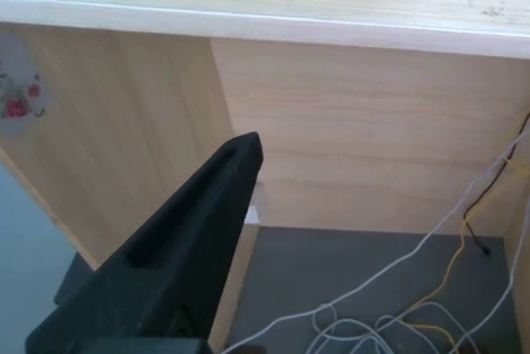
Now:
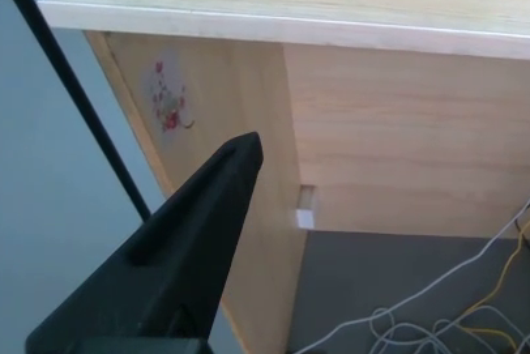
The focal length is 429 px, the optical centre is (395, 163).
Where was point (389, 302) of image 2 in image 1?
[333, 297]
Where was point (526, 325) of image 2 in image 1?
[468, 321]
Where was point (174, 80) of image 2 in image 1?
[21, 68]
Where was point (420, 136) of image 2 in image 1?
[356, 131]
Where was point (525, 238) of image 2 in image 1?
[474, 235]
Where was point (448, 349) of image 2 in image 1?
[388, 345]
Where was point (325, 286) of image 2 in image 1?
[270, 281]
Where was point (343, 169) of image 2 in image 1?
[284, 164]
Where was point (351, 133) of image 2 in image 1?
[287, 128]
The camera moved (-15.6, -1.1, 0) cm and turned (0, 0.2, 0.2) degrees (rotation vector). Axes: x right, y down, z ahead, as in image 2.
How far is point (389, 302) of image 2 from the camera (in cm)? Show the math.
Match in image 1: (333, 297)
Lens distortion: small
With the camera's turn undone = (333, 297) rotated by (0, -0.2, -0.2) degrees = (332, 297)
Shift in x = 332 − 389 = -57 px
Pixels from centre = 332 − 395 = -63 px
Depth = (focal length × move right − pixels from centre × move ahead) ÷ shift = (429 × (-15.6) − (-63) × 0) ÷ (-57) = (-6692.4 − 0) ÷ (-57) = -6692.4 ÷ (-57) = 117.4 cm
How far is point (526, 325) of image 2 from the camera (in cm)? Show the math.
Match in image 1: (468, 321)
Lens distortion: small
With the camera's turn undone = (468, 321) rotated by (0, -0.2, -0.2) degrees = (467, 321)
Shift in x = 467 − 526 = -59 px
Pixels from centre = 467 − 395 = 72 px
Depth = (focal length × move right − pixels from centre × move ahead) ÷ shift = (429 × (-15.6) − 72 × 0) ÷ (-59) = (-6692.4 − 0) ÷ (-59) = -6692.4 ÷ (-59) = 113.4 cm
